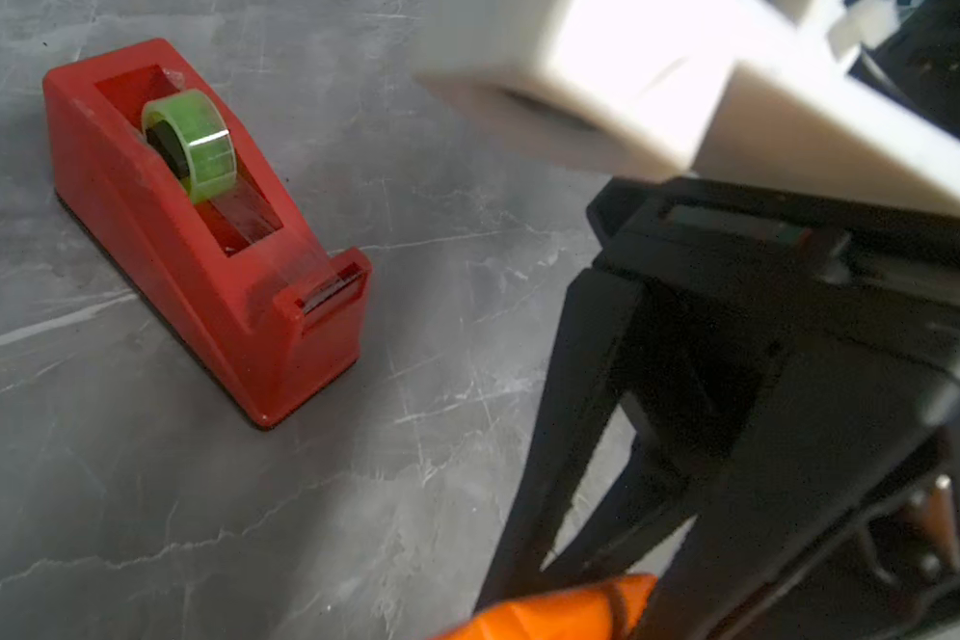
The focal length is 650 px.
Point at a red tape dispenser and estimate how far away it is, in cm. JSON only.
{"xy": [203, 229], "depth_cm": 25.0}
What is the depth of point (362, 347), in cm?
31.2
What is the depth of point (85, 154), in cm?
26.3
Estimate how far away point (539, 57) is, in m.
0.07
